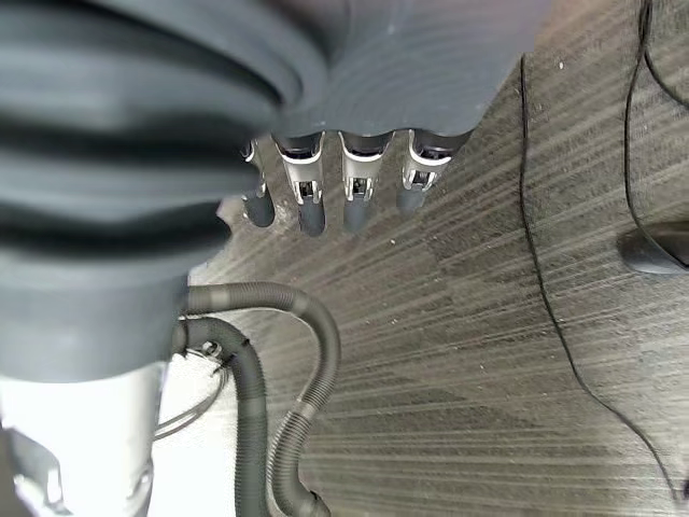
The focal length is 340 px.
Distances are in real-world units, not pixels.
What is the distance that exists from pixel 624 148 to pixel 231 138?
0.580m

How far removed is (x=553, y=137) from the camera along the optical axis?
493 millimetres

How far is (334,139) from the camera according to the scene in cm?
73.0

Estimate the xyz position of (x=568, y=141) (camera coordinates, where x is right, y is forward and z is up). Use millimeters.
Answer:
(341, 483, 192)

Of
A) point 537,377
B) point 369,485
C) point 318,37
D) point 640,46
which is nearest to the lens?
point 318,37

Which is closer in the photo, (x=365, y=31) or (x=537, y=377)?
(x=365, y=31)

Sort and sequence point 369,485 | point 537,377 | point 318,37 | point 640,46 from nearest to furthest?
point 318,37 < point 640,46 < point 537,377 < point 369,485

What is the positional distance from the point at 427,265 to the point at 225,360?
0.406 meters

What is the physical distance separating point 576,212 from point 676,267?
0.133 m

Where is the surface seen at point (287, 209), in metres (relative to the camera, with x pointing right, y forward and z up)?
(-0.103, 0.849, 0.168)

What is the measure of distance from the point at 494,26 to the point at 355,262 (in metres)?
0.684

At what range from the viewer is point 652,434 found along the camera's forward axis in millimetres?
475

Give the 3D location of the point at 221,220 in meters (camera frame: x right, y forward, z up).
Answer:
(-0.024, 0.076, 0.013)

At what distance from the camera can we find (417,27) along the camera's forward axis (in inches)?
2.43

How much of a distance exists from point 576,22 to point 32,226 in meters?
0.652

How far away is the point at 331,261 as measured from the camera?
0.789m

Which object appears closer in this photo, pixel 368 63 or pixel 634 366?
pixel 368 63

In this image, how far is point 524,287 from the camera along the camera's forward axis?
547mm

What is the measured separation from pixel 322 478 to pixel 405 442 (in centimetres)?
32.6

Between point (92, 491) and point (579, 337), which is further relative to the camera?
point (579, 337)

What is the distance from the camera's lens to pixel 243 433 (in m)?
0.415

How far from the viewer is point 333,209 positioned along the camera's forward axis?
76.1 cm

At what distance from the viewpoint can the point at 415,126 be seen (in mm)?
104
